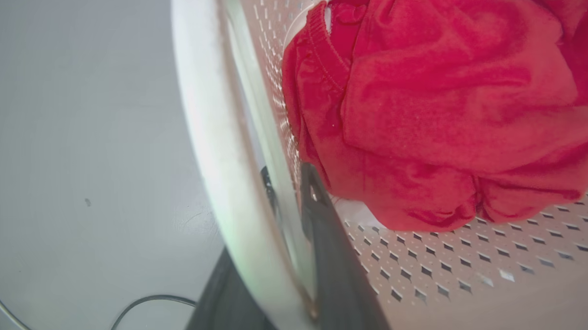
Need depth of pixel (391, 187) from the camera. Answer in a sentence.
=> The depth is 22.3cm.
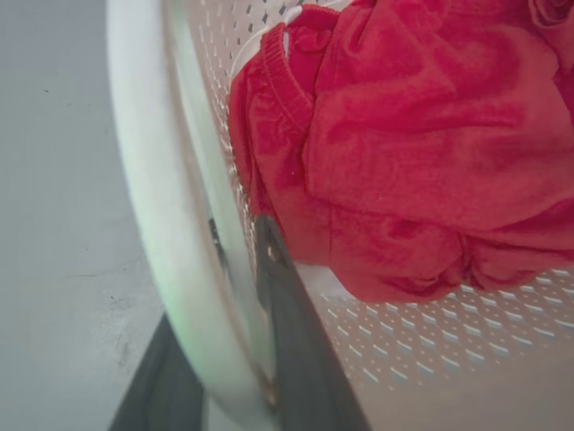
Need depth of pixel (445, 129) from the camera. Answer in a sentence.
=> The depth is 19.8cm.
